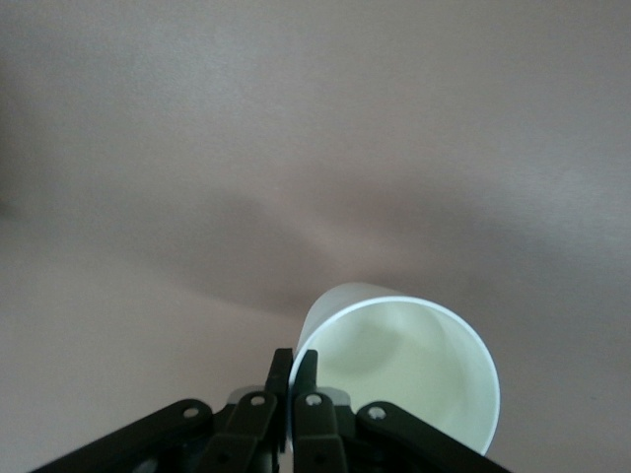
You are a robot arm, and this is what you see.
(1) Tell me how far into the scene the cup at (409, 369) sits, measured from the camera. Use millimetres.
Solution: 204 millimetres
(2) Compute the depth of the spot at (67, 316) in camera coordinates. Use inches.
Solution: 11.2 inches
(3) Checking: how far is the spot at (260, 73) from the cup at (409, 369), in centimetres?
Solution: 19.7 centimetres
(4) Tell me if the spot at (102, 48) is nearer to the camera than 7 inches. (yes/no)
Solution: no
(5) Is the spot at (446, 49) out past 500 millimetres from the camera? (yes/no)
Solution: no
